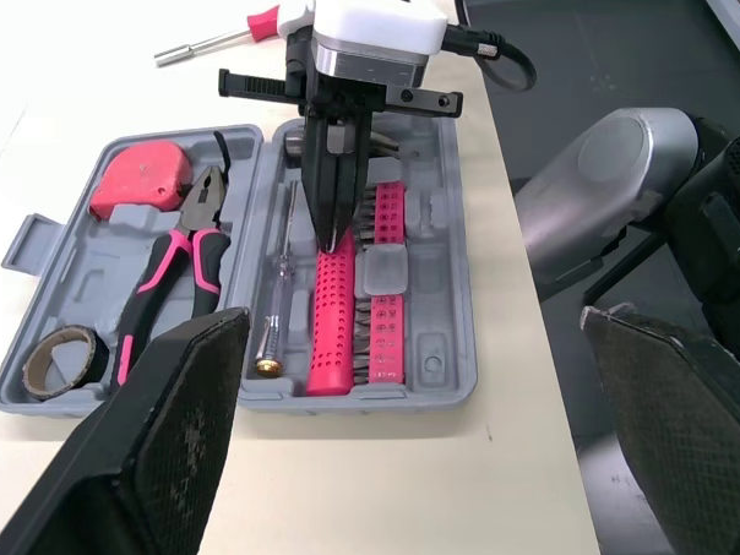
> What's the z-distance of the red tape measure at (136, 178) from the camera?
31.7 centimeters
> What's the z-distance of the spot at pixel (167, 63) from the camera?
41.5 centimeters
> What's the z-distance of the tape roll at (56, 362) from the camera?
25.7 centimeters
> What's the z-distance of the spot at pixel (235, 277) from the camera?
26.1 centimeters
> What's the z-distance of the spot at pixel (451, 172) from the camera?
27.6 centimeters
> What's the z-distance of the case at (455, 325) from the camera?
23.2 centimeters
